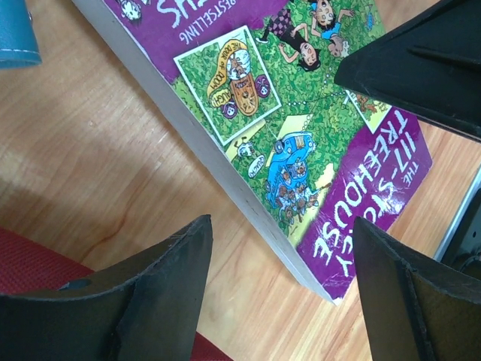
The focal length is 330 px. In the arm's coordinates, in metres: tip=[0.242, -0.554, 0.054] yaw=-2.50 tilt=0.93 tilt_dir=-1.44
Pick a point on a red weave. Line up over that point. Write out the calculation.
Red weave: at (10, 266)
Going straight down, the gripper lands at: (274, 218)
Gap right in the picture ≈ -0.098 m
Gap up in the picture ≈ -0.004 m
Picture right, in the arm's axes = (cos(yaw), sin(yaw)) = (cos(-2.50), sin(-2.50)) = (-0.801, -0.598)
Picture up, in the arm's axes = (-sin(yaw), cos(yaw)) = (0.598, -0.801)
Move = gap right * picture right + gap up * picture up = -0.098 * (-0.801, -0.598) + (-0.004) * (0.598, -0.801) = (0.076, 0.062) m
Target = tip + move = (0.242, -0.554) + (0.076, 0.062) = (0.318, -0.492) m
Distance to move = sqrt(0.076^2 + 0.062^2) = 0.098 m
Already lined up (within 0.02 m)? 0.098 >= 0.02, so no
